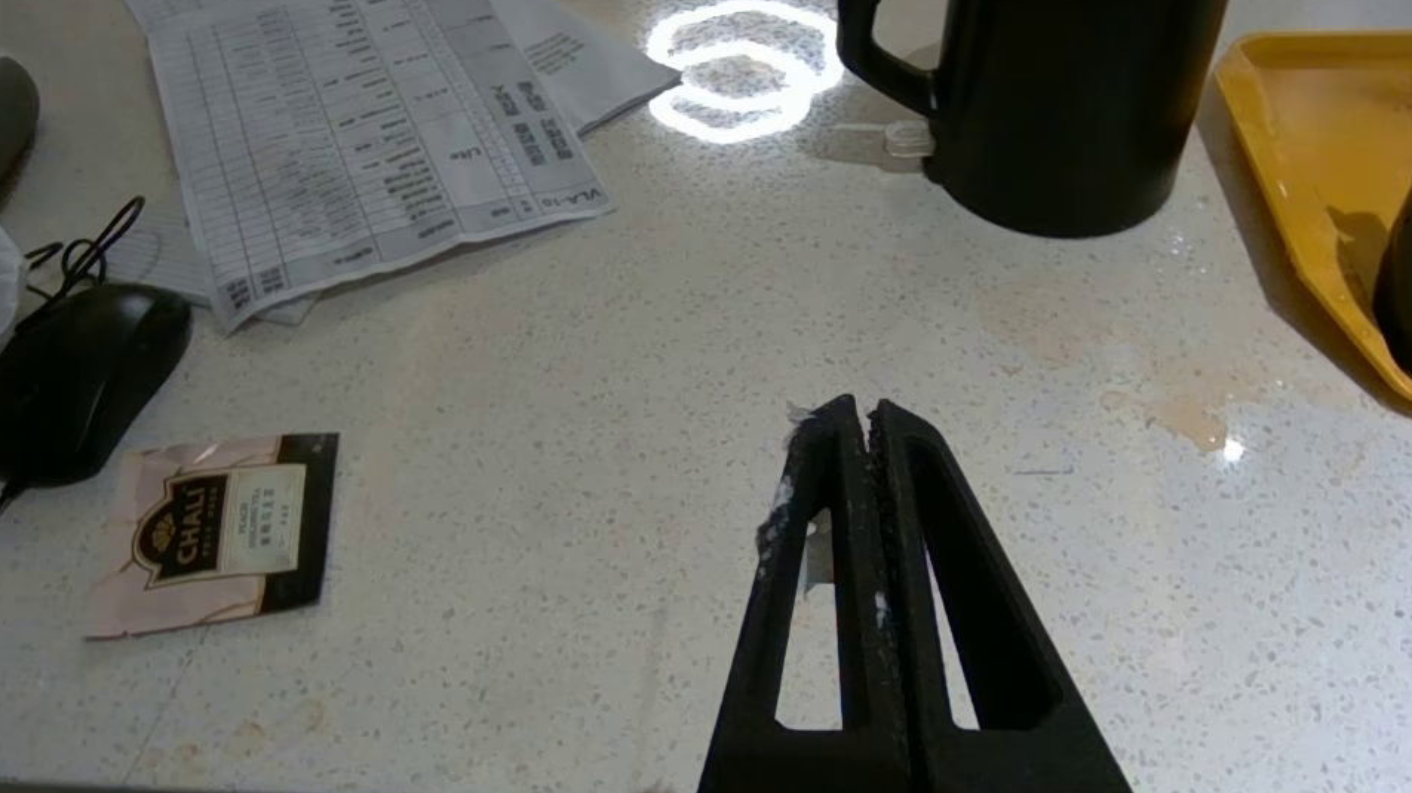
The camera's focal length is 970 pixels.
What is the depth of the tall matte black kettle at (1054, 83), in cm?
46.3
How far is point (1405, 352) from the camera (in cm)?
43.3
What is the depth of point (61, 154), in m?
0.540
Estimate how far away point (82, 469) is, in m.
0.407
